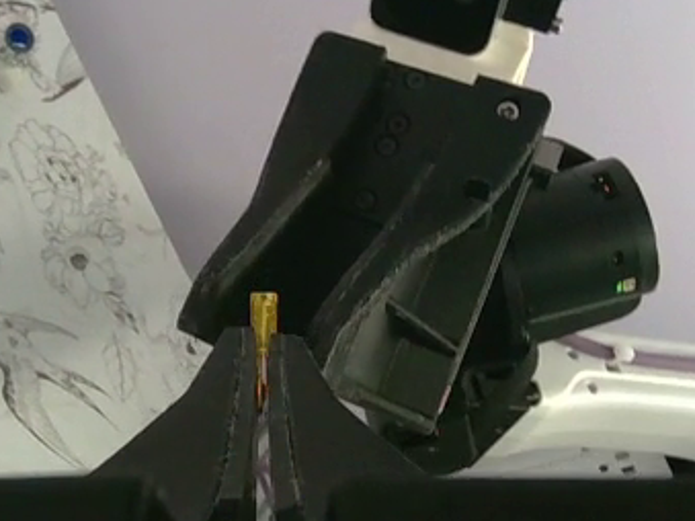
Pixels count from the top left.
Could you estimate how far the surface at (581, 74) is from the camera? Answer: 30.9in
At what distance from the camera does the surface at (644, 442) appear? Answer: 17.3in
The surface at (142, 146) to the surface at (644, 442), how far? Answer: 22.9in
